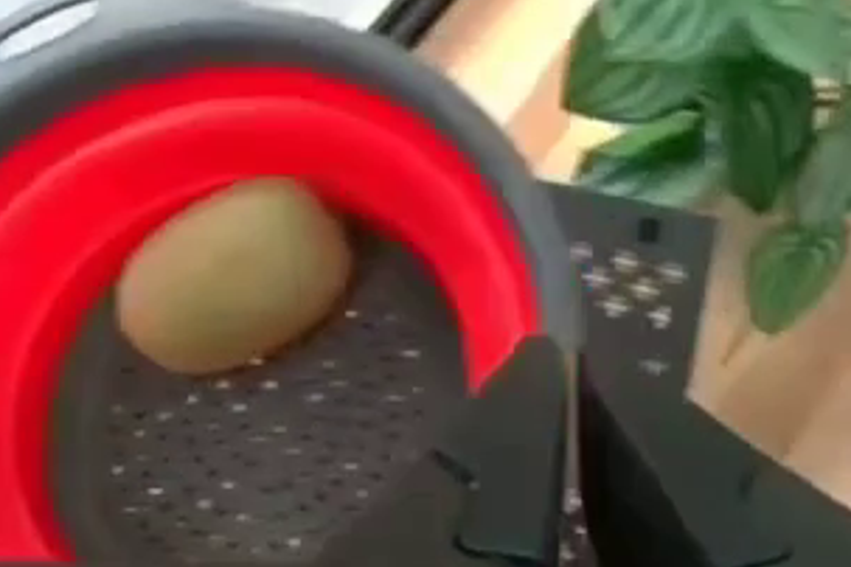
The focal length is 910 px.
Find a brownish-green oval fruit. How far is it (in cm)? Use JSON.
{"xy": [234, 282], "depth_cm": 26.1}
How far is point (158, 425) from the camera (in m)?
0.289
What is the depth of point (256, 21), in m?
0.254
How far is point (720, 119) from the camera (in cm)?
35.5
